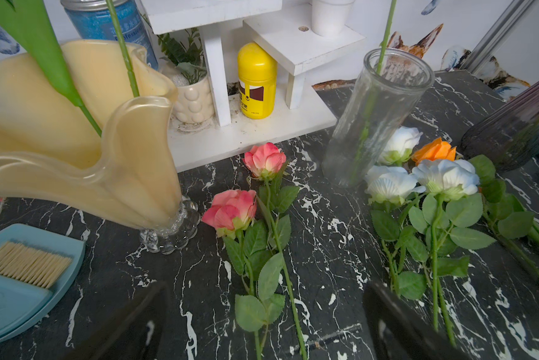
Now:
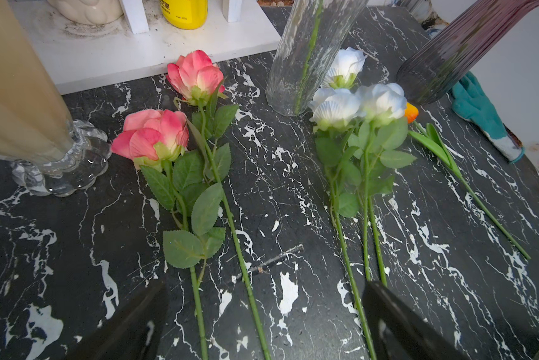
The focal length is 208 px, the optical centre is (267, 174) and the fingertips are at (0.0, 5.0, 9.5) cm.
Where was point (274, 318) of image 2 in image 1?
out of view
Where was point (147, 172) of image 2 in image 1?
[226, 241]
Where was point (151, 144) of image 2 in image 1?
[230, 217]
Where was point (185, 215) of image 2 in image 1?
[252, 279]
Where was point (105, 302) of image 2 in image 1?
[187, 350]
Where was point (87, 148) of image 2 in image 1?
[185, 217]
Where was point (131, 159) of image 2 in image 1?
[214, 228]
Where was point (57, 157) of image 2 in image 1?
[168, 226]
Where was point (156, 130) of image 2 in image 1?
[235, 207]
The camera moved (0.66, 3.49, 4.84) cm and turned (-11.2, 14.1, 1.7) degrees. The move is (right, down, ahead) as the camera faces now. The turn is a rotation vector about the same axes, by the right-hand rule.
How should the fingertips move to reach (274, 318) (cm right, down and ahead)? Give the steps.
Same point in image 1: out of view, so can't triangulate
Depth ≈ 23.4 cm
Right of the camera ≈ 0.8 cm
Down from the camera ≈ 15.1 cm
From the fingertips = (right, down, depth) − fingertips = (0.8, 15.1, 23.4) − (0.0, 5.0, 9.5) = (0.8, 10.1, 13.9) cm
Between the fingers? no
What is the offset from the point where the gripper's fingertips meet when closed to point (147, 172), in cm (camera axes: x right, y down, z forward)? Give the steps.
Same point in image 1: (226, 241)
Lens distortion: small, but non-square pixels can throw off triangulation
Depth ≈ 21.3 cm
Right of the camera = (x − centre x) × depth / focal length = (147 − 267) × 21.3 / 208 = -12.3 cm
Down from the camera = (y − centre y) × depth / focal length = (172 − 174) × 21.3 / 208 = -0.2 cm
From the fingertips = (right, down, depth) − fingertips = (-12.3, -0.2, 21.3) − (0.0, 5.0, 9.5) = (-12.3, -5.2, 11.8) cm
Between the fingers? no
